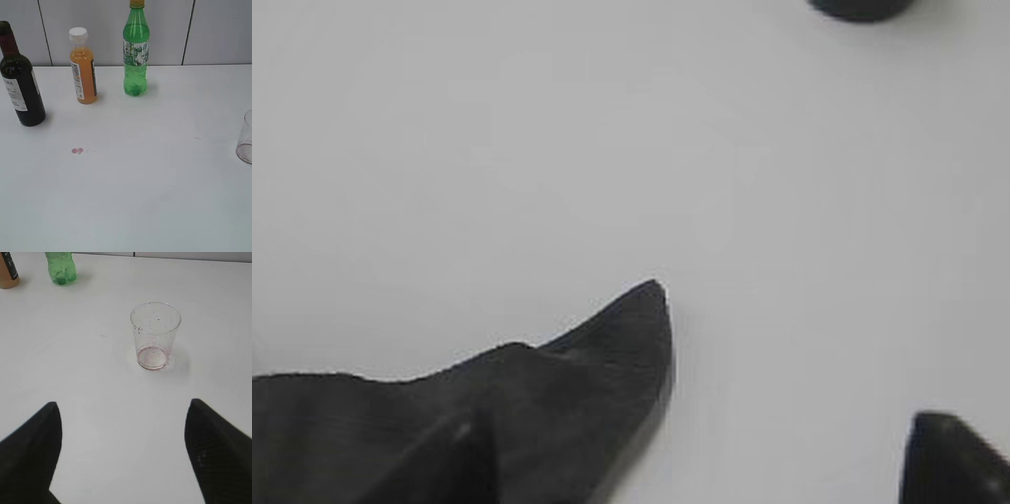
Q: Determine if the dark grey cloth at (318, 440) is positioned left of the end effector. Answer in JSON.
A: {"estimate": true}
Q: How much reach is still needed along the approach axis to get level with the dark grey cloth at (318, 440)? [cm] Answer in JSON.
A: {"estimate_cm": 15.8}
